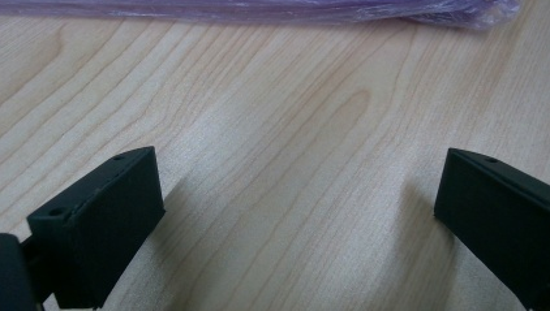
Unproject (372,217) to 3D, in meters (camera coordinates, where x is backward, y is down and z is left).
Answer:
(-0.095, 0.021, -0.033)

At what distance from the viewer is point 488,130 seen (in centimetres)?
10.9

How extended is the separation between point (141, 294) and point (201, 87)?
0.078 meters

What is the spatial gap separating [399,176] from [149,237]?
0.291 feet

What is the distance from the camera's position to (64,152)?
105mm

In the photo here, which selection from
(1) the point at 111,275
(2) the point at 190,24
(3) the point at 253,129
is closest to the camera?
(1) the point at 111,275

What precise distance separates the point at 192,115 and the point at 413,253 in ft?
0.306

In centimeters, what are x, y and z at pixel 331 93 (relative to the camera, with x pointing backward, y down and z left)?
(-11.6, -2.6, -2.3)

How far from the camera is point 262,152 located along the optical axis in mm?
105

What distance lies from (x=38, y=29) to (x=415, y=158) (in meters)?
0.175

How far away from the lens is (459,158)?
75 millimetres

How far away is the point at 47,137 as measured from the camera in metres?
0.108

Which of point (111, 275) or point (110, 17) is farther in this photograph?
point (110, 17)

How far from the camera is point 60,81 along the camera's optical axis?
11.9 cm

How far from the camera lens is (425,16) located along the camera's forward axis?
0.420 ft

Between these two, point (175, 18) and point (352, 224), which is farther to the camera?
point (175, 18)

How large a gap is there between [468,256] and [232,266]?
0.248ft

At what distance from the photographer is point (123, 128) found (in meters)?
0.110

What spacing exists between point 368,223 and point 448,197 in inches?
1.02

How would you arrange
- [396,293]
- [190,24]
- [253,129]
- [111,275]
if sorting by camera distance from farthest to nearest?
[190,24], [253,129], [396,293], [111,275]

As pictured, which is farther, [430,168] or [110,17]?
[110,17]

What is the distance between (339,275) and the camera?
0.289 ft

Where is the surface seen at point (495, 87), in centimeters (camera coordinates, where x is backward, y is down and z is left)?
(-11.7, -2.8, -9.2)
